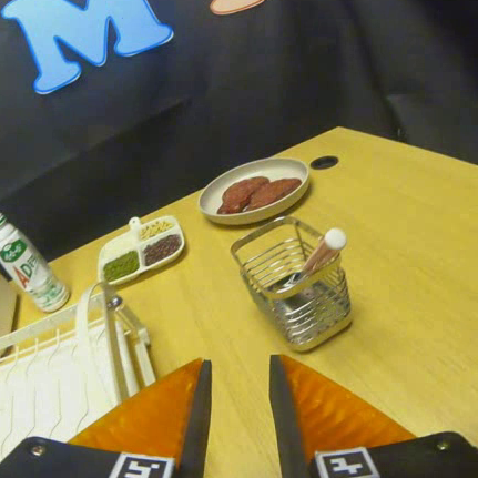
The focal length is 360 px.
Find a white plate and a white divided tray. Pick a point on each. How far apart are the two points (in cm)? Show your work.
White plate: at (276, 168), depth ≈ 64.9 cm
White divided tray: at (128, 242), depth ≈ 61.9 cm
Offset in the image plane ≈ 30.5 cm
Depth offset = 64.9 − 61.9 = 3.0 cm
Straight-line distance = √(offset in the image plane² + depth offset²) = √(30.5² + 3.0²) = 30.6 cm
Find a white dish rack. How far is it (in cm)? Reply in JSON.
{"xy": [34, 384], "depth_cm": 35.6}
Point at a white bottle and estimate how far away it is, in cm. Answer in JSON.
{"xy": [14, 251], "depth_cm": 45.6}
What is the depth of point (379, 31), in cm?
79.2
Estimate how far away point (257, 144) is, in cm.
92.8
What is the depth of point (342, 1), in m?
0.82
